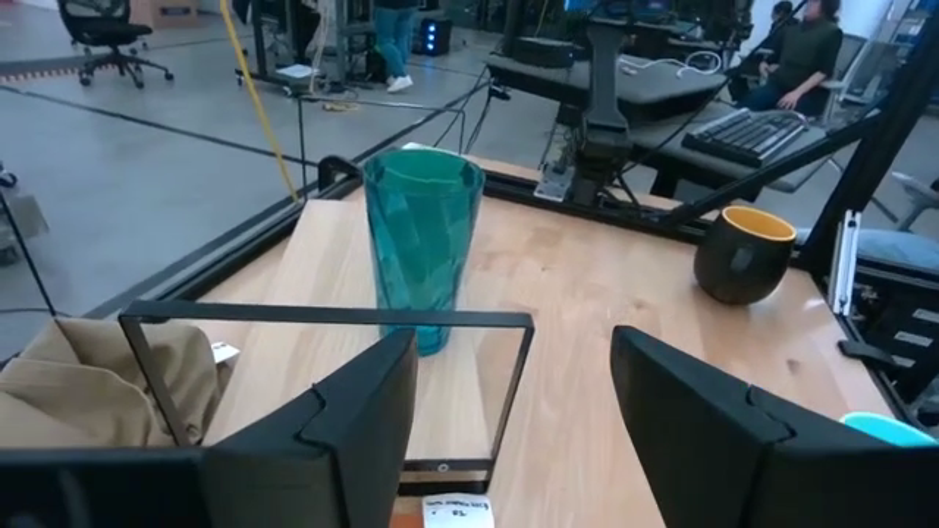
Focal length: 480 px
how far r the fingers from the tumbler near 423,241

23.7 cm.

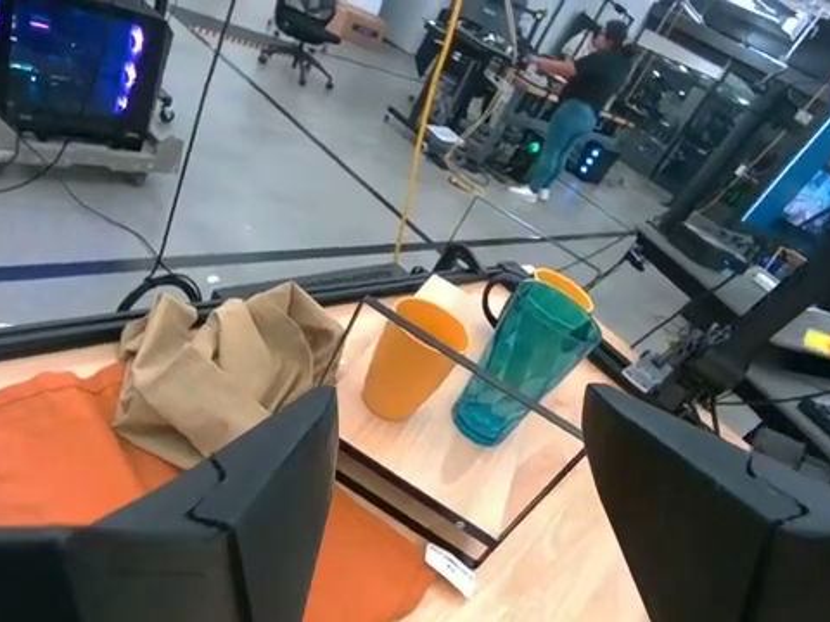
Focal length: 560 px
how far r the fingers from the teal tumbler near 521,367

43.5 cm.

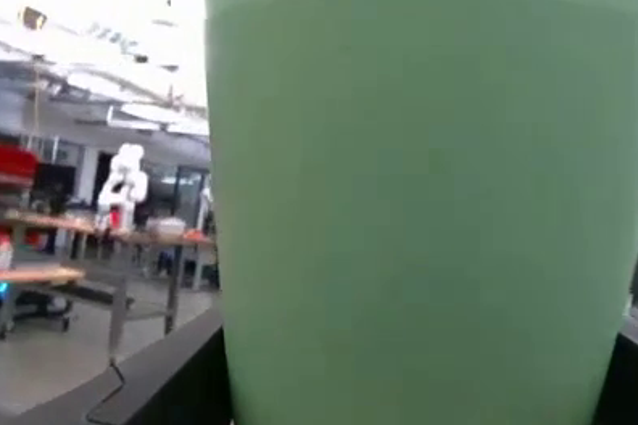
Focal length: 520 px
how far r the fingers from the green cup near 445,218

5.4 cm.

